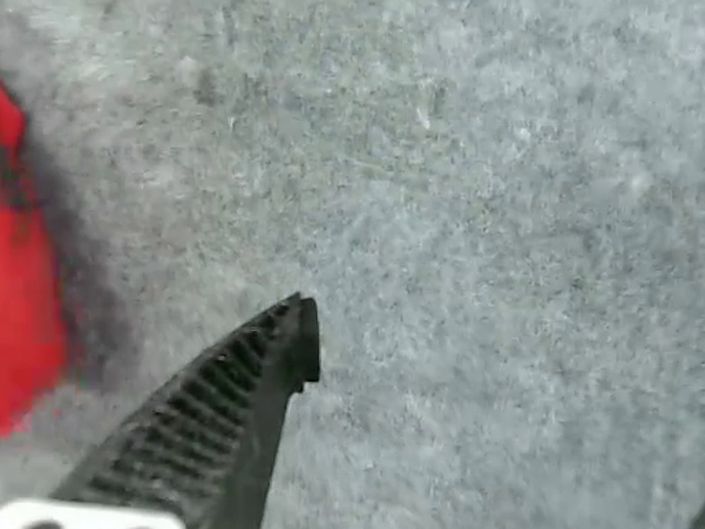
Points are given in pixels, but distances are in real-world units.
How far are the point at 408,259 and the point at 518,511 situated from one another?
9.0 cm

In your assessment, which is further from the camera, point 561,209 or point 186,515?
point 561,209

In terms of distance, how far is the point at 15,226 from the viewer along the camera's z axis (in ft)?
0.635

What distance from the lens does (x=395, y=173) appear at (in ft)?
0.701

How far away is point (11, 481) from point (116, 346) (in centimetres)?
6.4

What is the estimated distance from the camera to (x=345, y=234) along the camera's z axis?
8.48 inches

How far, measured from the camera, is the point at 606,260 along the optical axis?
206 mm

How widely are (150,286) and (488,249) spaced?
12.0cm

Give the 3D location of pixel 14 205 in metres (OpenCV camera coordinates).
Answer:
(-0.108, -0.019, 0.196)

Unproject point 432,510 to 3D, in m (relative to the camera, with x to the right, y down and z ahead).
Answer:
(0.027, 0.082, 0.212)

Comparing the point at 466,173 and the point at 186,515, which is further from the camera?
the point at 466,173

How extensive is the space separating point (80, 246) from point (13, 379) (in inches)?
2.21

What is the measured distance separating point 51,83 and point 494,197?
167 millimetres

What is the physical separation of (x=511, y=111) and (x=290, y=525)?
0.160 metres

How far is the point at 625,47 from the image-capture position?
20.6 cm

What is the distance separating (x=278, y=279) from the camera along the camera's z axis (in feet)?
0.716

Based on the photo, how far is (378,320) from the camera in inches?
8.44

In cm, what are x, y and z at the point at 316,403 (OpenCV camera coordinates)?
(-1.2, 4.8, 21.7)

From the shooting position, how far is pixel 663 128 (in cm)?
20.4

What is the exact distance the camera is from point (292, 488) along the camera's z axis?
218 mm

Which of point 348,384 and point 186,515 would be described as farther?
point 348,384
